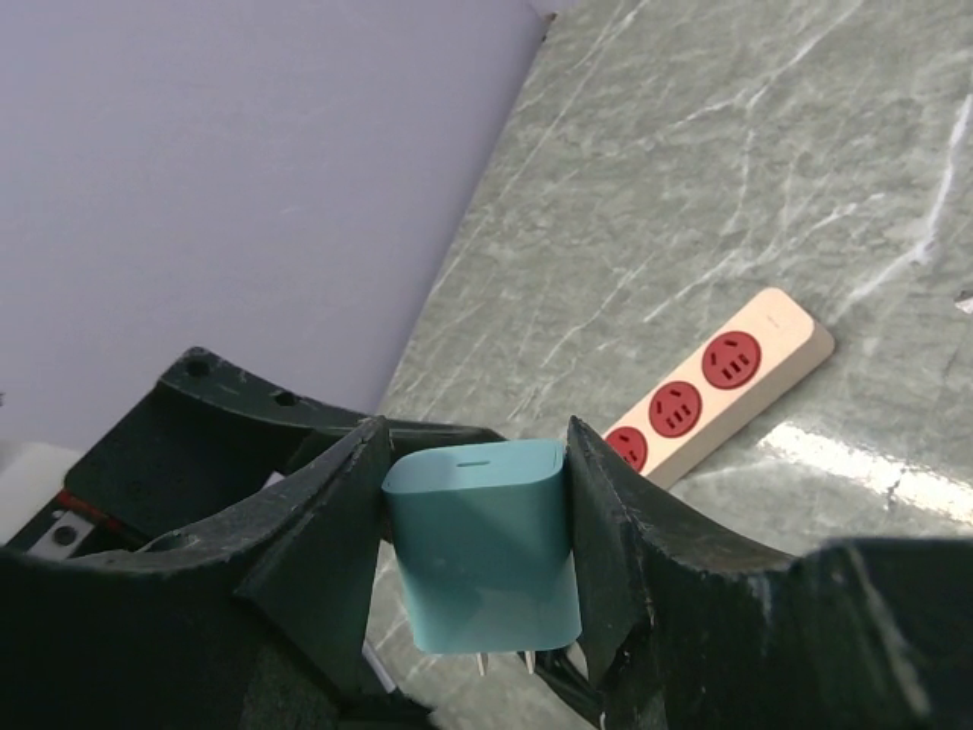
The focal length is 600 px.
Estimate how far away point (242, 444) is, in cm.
20.1
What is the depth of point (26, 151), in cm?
50.3
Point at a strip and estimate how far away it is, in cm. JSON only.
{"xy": [715, 380], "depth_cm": 35.4}
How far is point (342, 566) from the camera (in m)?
0.103
